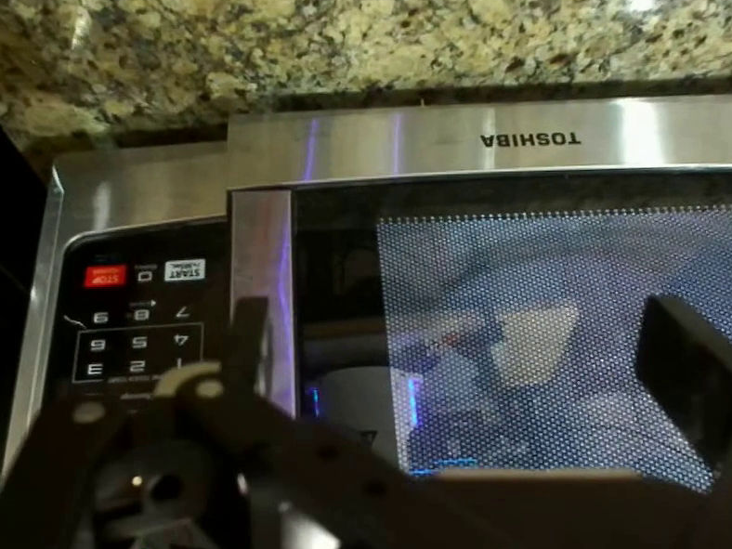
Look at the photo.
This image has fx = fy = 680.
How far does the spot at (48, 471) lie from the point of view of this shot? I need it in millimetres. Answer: 92 mm
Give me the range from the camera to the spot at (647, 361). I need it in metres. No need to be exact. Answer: 0.16 m
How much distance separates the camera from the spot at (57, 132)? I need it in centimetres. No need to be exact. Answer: 38 cm
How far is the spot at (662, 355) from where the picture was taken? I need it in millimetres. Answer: 155 mm
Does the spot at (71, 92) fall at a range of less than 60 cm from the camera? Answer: Yes
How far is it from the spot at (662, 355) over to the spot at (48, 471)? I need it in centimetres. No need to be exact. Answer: 13 cm
